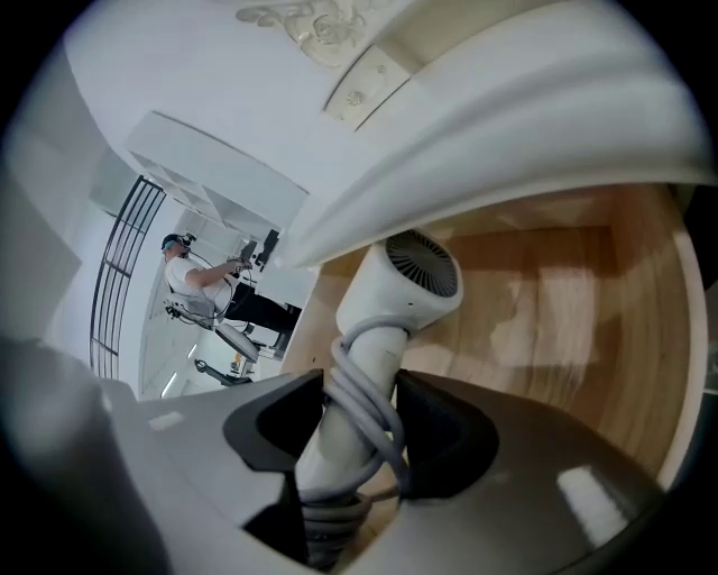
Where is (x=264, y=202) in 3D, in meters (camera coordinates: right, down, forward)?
(-0.471, -0.418, 0.715)

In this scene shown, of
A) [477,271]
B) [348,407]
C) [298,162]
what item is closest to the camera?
[348,407]

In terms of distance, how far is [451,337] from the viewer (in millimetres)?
140

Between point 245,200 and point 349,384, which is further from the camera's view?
point 245,200

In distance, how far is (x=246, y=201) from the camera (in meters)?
0.668

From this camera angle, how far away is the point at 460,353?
129 mm

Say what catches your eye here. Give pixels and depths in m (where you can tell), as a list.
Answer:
- white hair dryer (393,280): 0.084 m
- open drawer (560,302)

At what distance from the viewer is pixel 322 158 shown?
0.539m

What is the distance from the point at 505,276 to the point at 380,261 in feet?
0.385

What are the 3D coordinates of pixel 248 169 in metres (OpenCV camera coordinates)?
(-0.549, -0.584, 0.642)

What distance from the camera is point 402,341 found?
94 millimetres

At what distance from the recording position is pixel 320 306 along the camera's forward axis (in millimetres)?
241

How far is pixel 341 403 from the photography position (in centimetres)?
7.6

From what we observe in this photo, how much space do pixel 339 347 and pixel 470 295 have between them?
12.5 cm

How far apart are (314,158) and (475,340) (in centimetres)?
74.7

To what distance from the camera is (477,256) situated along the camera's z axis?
5.73 inches

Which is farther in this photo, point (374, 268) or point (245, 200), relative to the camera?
point (245, 200)

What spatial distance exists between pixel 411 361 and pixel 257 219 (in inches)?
60.53
